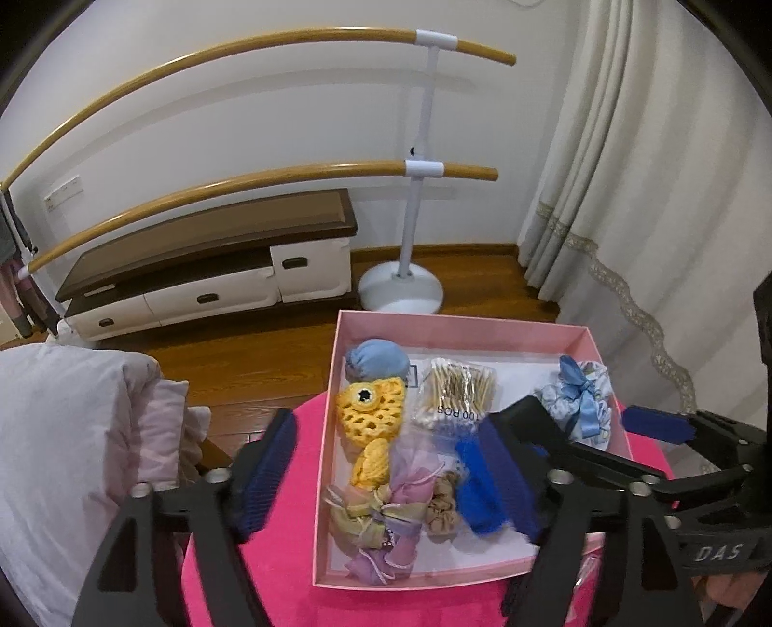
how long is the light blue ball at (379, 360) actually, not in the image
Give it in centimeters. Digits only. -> 6.0
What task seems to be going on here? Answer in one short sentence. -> Grippers seem to be picking up or arranging small items in a shallow box.
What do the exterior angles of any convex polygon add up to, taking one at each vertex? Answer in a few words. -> 360 degrees
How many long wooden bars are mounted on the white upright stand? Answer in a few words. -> Two wooden bars
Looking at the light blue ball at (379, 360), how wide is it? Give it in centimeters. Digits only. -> 3.7
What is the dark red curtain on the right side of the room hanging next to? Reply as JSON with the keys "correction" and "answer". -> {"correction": "The curtain on the right is off-white, not dark red.", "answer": "It hangs next to a plain white wall."}
